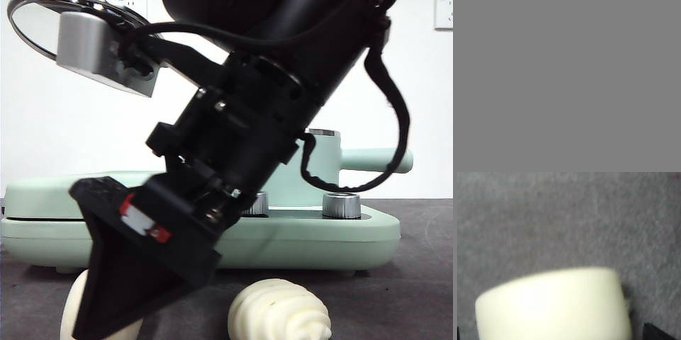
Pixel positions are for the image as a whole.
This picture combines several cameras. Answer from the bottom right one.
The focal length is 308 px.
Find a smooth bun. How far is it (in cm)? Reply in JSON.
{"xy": [553, 322], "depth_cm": 11.4}
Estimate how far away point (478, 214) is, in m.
0.160
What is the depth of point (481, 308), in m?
0.125
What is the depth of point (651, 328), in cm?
11.5
